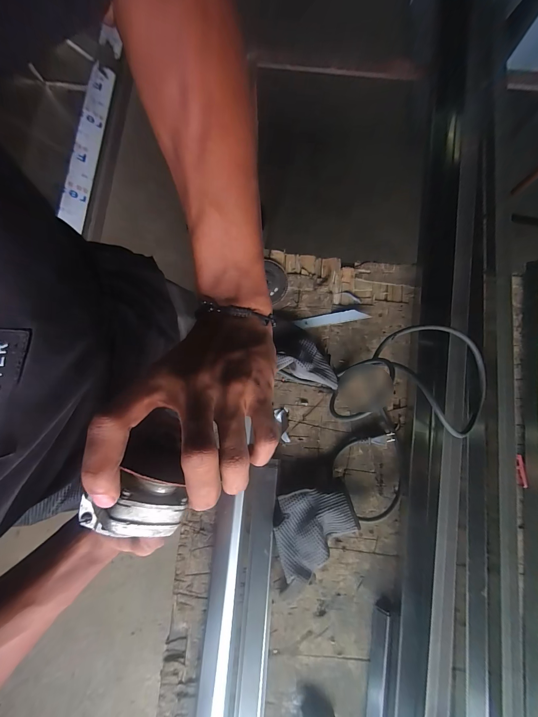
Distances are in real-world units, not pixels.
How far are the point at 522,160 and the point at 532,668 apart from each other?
1818 mm

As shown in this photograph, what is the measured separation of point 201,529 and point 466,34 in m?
1.149

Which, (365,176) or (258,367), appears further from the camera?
(365,176)

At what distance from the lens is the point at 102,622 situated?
116.0 cm

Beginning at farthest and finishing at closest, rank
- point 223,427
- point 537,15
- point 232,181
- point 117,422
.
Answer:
point 537,15 > point 232,181 > point 223,427 > point 117,422

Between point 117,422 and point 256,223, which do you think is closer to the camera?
point 117,422

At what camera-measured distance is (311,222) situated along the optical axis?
1.502 meters

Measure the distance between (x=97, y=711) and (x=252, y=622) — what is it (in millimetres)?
1319

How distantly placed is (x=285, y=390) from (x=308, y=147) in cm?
126.6

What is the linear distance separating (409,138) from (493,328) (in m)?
1.068

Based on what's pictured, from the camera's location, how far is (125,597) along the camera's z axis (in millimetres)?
1178

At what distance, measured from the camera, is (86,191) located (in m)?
1.413

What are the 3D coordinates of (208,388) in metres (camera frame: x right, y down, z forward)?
(-0.039, 0.019, 0.181)

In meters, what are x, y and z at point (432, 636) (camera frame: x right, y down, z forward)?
(0.250, 0.425, 0.435)

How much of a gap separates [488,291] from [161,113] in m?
0.626

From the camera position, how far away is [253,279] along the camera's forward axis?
22.4 cm

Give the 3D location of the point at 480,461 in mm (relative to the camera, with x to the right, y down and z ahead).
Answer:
(378, 184, 510)

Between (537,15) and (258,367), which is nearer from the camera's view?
(258,367)

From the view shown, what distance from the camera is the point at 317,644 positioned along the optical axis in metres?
0.459

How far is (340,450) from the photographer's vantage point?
51.1cm

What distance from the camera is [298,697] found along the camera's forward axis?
0.449 meters

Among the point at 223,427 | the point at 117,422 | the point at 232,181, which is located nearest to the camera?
the point at 117,422

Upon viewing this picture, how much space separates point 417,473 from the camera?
0.500 metres
